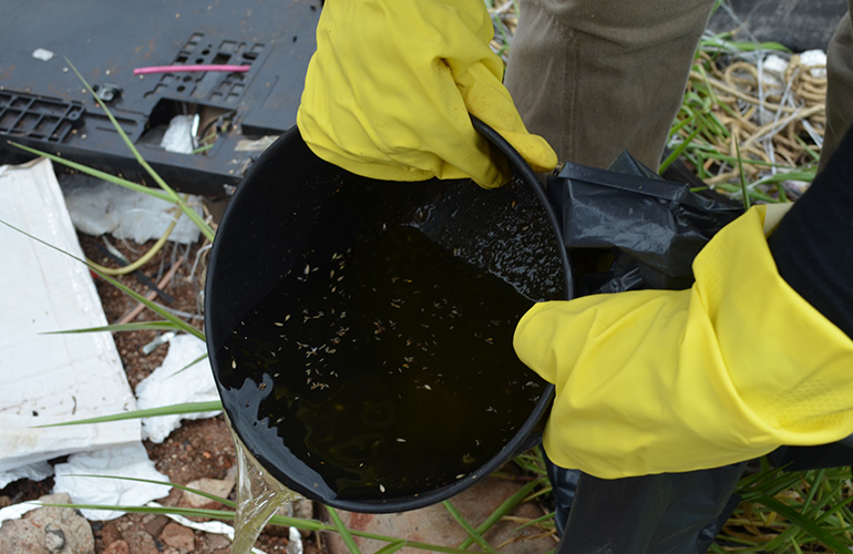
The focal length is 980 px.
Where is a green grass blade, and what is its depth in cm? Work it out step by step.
Pixel: (147, 413)
Edges: (34, 427), (221, 404)
Size in the image = sqrt((221 - 34)^2 + (427 - 404)^2) = 188 px
Physical size ≈ 12.8 cm
Depth = focal length * physical size / size in the image = 980 * 12.8 / 188 = 66.7 cm
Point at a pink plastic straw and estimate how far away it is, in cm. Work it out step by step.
Pixel: (189, 69)
Edges: (133, 70), (250, 68)
Size in the image = sqrt((250 - 133)^2 + (70 - 68)^2) = 117 px
Physical size ≈ 10.0 cm
Depth = focal length * physical size / size in the image = 980 * 10.0 / 117 = 83.8 cm
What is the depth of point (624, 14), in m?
0.630
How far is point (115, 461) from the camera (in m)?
0.741
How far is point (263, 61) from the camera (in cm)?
84.0
